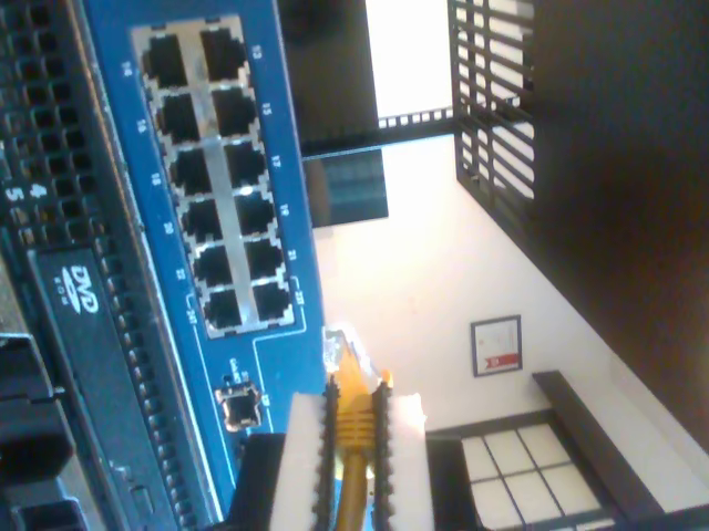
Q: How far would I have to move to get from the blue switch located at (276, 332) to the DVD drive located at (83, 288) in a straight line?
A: 2.2 inches
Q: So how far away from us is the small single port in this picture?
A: 8.3 inches
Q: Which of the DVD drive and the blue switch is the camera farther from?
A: the blue switch
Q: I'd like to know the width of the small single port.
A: 0.5 inches
